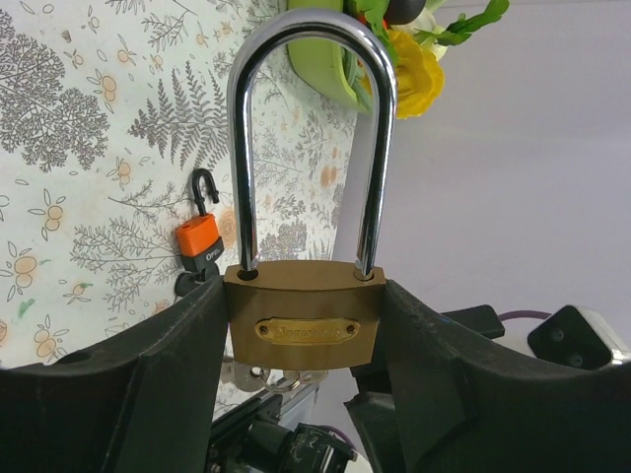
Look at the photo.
Prompt: Who's closer to the camera, the spot at 289,335 or the spot at 474,211?
Response: The spot at 289,335.

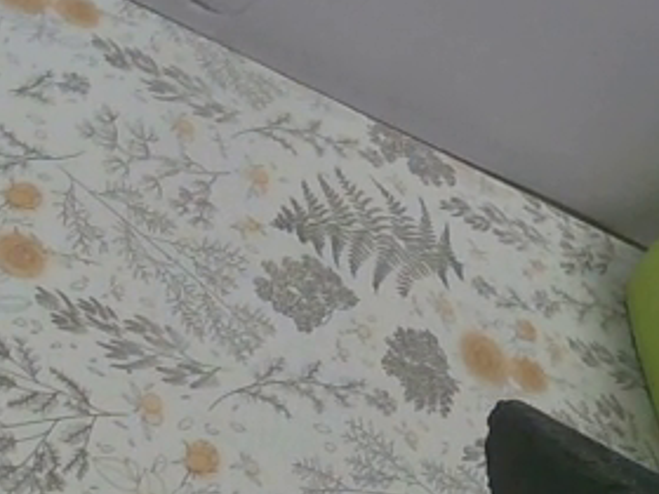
Prompt: Who's closer to the camera, the spot at 493,325 or the spot at 76,116?
Response: The spot at 76,116.

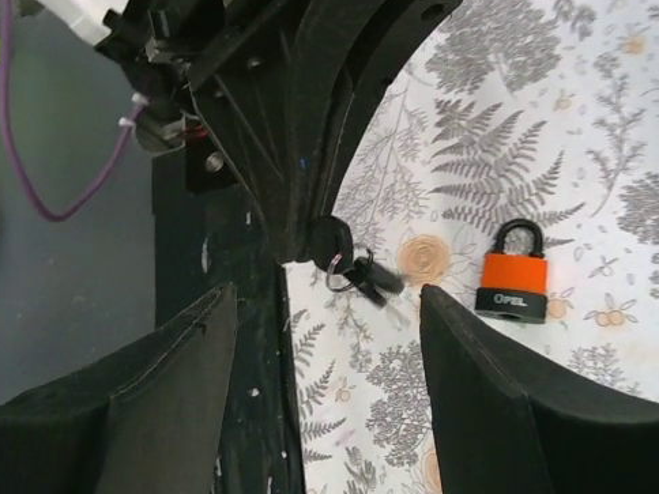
Prompt: Who's closer to the camera, the spot at 616,193 or the spot at 22,230?
Response: The spot at 616,193.

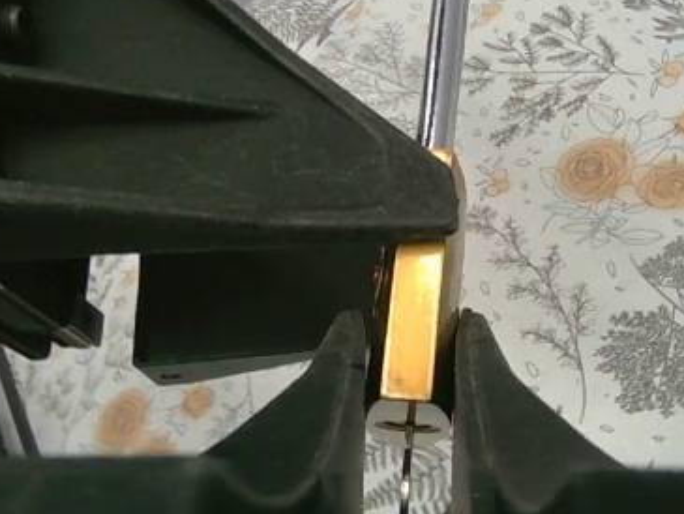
Prompt: Who's closer to the camera, the spot at 8,196 or the spot at 156,402?
Response: The spot at 8,196.

